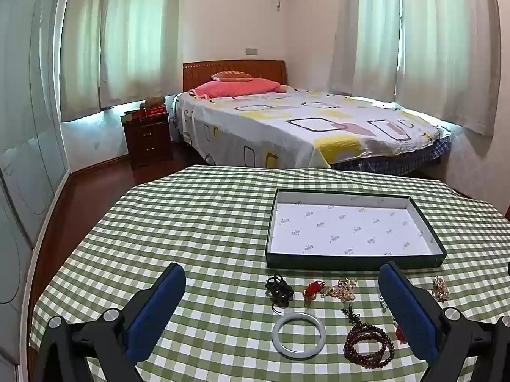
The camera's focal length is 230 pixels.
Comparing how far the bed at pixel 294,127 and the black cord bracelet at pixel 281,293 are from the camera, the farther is the bed.
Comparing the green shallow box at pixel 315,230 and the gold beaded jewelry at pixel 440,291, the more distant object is the green shallow box.
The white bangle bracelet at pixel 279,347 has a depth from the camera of 25.1 cm.
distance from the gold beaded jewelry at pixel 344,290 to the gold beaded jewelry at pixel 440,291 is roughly 17.2 cm
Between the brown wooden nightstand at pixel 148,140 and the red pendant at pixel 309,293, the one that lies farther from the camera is the brown wooden nightstand.
